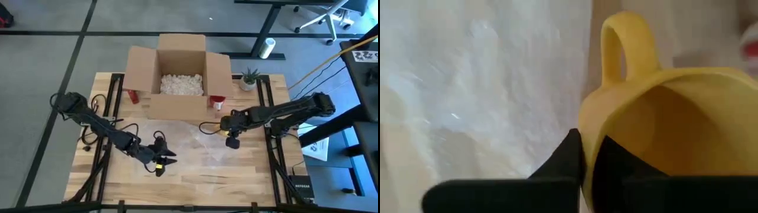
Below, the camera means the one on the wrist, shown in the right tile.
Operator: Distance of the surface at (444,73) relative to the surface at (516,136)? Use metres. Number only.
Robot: 0.103
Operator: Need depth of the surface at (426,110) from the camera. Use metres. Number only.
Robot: 0.207
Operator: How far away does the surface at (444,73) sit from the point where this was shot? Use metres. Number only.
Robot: 0.206
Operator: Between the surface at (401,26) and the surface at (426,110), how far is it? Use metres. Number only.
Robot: 0.092
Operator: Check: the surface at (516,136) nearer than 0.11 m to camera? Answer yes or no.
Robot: no
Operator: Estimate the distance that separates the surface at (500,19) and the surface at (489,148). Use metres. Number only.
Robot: 0.140
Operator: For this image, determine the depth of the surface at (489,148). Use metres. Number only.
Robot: 0.211
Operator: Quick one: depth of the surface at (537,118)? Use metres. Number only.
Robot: 0.210
